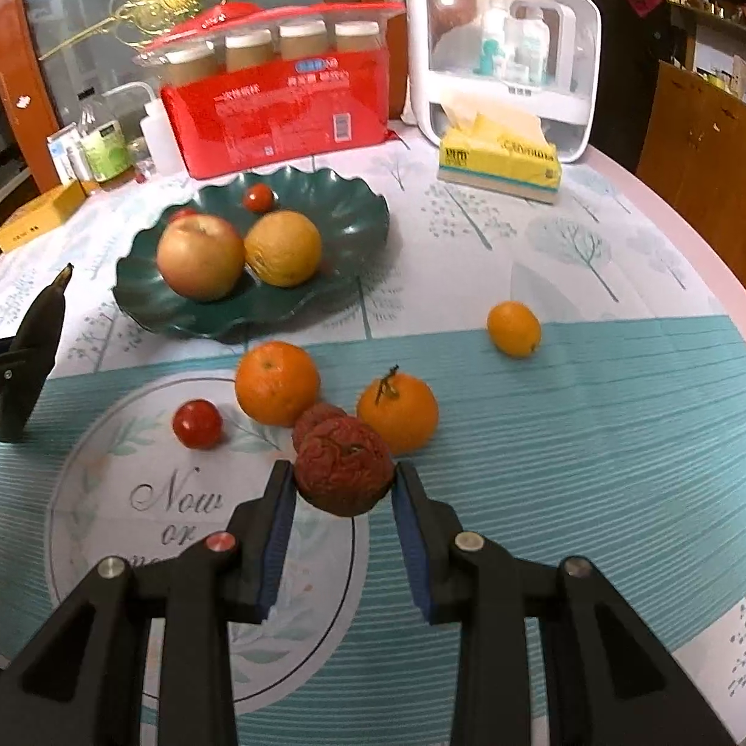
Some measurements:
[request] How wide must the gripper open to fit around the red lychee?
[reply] 0.029 m
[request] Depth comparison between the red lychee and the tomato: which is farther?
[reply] the tomato
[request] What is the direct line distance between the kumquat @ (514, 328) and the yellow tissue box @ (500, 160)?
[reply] 0.235 m
